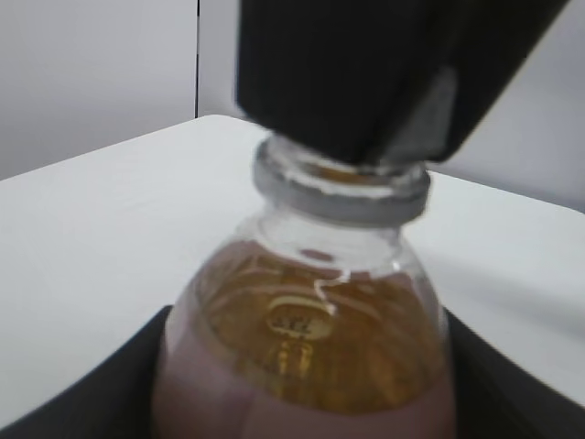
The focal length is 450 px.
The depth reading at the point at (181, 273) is 37.2 centimetres.
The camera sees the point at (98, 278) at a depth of 35.2 centimetres.
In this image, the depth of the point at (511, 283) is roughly 41.7 centimetres.
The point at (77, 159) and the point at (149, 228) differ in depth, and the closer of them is the point at (149, 228).
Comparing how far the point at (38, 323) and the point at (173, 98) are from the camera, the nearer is the point at (38, 323).
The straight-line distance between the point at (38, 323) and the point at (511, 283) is 38.5 centimetres.
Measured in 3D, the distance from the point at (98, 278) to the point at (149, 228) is 8.3 centimetres.
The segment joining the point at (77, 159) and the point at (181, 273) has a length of 25.9 centimetres.
